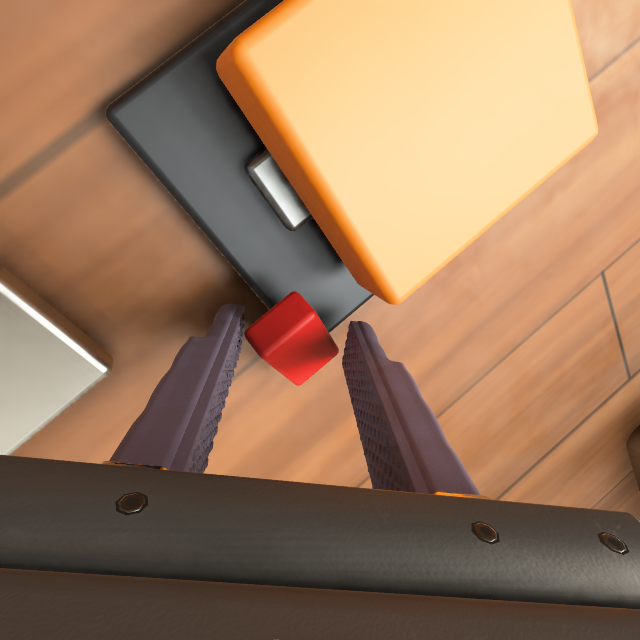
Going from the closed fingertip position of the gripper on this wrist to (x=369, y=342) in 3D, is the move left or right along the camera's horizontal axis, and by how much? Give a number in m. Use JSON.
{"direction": "right", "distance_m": 0.034}

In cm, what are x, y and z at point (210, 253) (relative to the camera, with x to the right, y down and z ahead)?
(-5.2, -3.2, 20.1)

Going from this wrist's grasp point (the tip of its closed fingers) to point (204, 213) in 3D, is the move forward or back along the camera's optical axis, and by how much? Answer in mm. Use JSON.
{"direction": "back", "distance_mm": 27}

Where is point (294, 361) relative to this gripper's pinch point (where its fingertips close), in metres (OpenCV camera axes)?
(0.001, 0.011, -0.015)

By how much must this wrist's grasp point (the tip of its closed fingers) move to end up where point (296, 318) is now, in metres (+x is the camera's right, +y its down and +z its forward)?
(0.003, -0.008, -0.033)

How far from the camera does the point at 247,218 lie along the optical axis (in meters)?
0.19

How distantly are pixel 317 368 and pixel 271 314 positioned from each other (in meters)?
0.05

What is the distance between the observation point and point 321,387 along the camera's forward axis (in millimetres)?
254

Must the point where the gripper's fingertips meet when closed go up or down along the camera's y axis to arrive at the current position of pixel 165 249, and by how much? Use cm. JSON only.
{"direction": "up", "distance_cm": 4.0}

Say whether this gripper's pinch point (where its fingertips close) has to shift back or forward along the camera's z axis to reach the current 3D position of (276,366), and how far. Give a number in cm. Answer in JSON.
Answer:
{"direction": "back", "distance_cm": 2.3}

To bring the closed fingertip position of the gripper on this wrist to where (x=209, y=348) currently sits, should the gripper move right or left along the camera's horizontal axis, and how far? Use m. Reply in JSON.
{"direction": "left", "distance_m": 0.026}

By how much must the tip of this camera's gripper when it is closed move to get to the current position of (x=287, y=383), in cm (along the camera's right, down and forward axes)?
(-0.6, 2.9, 3.6)

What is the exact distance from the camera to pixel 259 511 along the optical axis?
0.225 feet

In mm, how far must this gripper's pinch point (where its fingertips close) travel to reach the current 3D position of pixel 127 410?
94

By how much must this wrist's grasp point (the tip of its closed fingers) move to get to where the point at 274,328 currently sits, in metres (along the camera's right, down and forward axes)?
(-0.006, -0.004, -0.033)

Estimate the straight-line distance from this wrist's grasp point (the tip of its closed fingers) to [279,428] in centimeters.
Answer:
7.4

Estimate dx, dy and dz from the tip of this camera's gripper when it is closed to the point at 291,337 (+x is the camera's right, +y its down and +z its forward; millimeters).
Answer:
(1, -1, -34)

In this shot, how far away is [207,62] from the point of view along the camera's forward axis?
0.16 m

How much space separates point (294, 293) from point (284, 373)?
0.132 feet

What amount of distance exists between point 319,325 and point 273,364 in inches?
1.02
